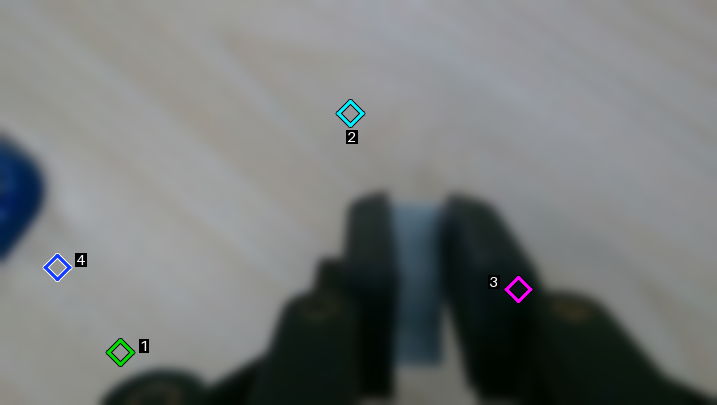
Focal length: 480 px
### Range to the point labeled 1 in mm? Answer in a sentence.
That's 156 millimeters.

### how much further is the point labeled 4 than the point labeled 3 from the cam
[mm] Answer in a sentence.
That's about 88 millimeters.

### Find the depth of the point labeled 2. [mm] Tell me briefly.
About 157 millimeters from the camera.

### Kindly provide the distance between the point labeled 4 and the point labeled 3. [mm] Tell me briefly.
~153 millimeters

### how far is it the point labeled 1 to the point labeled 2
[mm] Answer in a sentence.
I get 108 millimeters.

